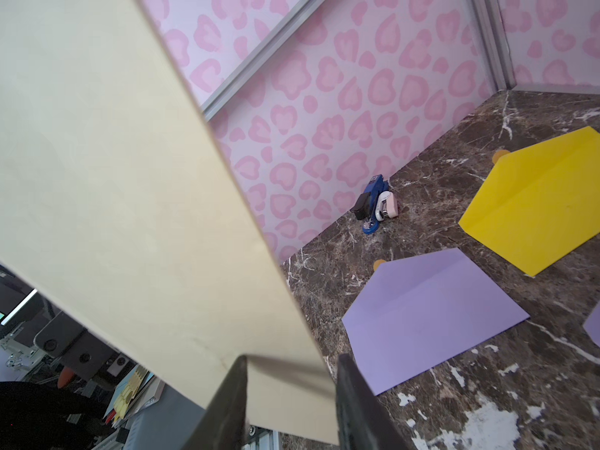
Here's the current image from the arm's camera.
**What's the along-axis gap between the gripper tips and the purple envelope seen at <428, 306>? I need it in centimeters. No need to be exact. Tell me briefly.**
The purple envelope seen at <428, 306> is 22 centimetres ahead.

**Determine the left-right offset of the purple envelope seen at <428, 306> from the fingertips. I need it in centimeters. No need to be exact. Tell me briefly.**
Best guess: 20 centimetres right.

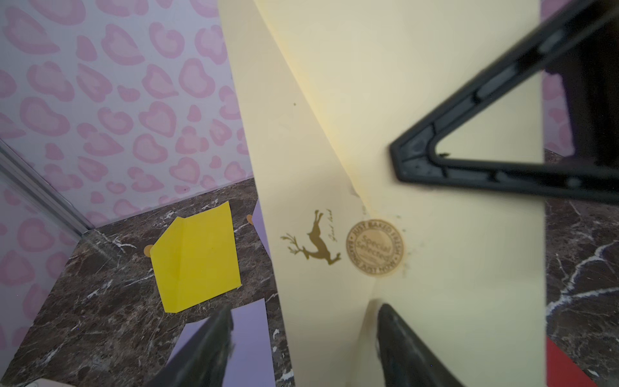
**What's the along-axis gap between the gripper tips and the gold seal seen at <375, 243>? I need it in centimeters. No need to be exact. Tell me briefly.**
The gold seal seen at <375, 243> is 1 centimetre ahead.

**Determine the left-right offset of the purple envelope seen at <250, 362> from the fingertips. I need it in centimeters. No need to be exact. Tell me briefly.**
Best guess: 7 centimetres left.

